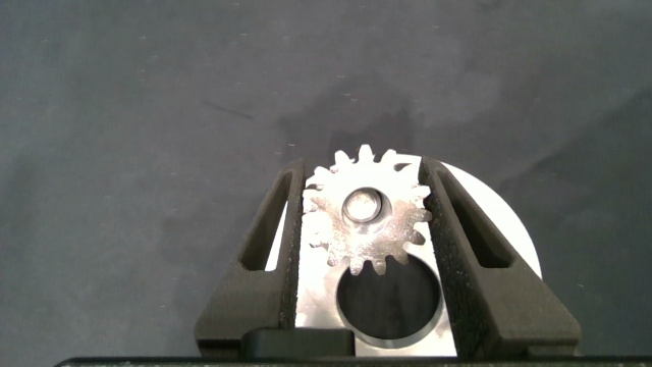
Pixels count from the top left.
Input: Is the larger gear near (368, 220) nearer to the camera than the spot at (23, 21), or the other way round?
Output: The larger gear near (368, 220).
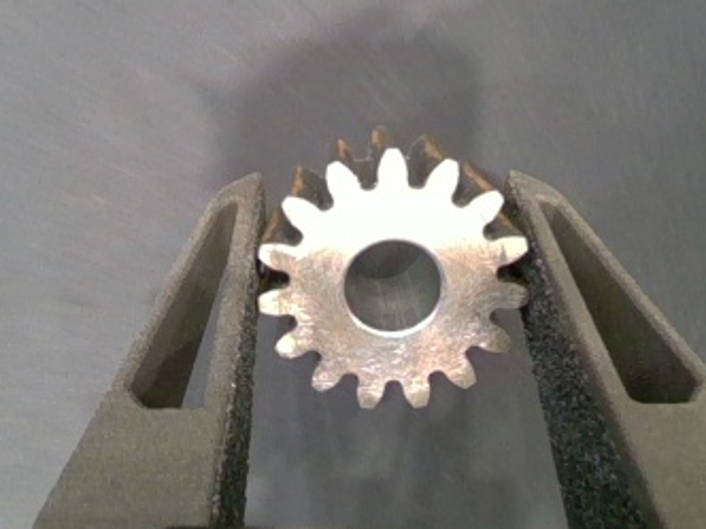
Input: Is the gripped gear near (388, 279) nearer to the camera than the spot at (577, 194), or the other way round?
Output: The gripped gear near (388, 279).
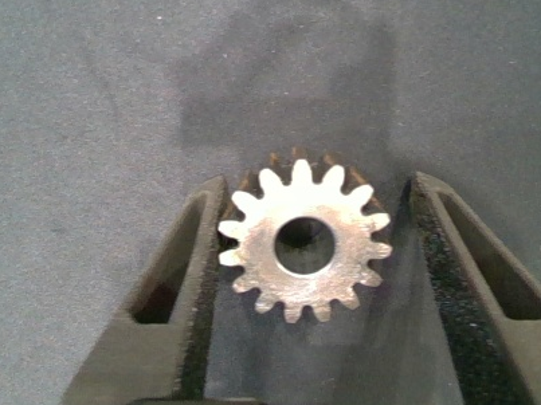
Input: Is the spot at (475, 302) nearer to the camera than the spot at (210, 197), or the other way round?
Output: The spot at (475, 302).
